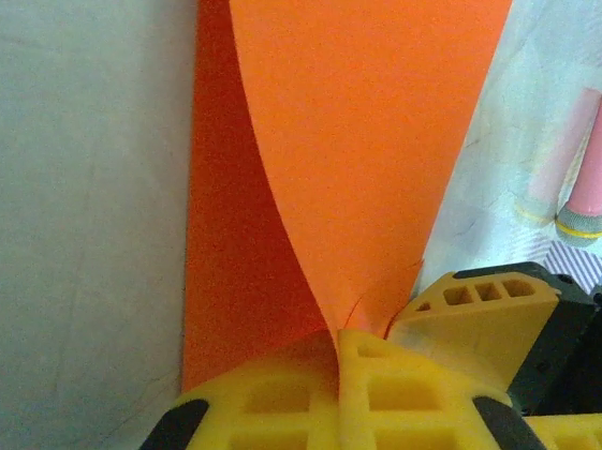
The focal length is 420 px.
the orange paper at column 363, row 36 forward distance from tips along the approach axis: 2.2 cm.
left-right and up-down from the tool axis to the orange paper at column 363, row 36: Right 0.5 cm / up 6.4 cm.
